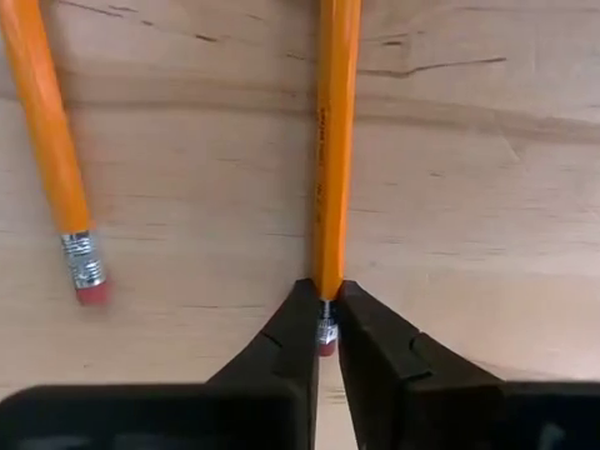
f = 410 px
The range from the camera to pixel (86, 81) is 7.9 cm.
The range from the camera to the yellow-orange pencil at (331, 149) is 8.7 cm.
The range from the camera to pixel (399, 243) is 10.6 cm.
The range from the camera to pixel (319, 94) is 8.6 cm.
